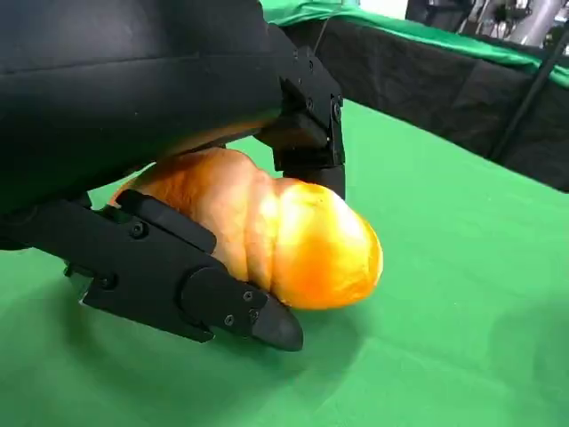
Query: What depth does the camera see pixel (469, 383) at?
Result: around 0.150 meters
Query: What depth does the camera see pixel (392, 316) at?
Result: around 0.176 meters
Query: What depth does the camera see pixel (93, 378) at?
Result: around 0.120 meters
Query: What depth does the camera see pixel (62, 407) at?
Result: around 0.110 meters
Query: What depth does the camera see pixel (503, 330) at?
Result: around 0.183 meters
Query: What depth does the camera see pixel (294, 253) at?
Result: around 0.117 meters
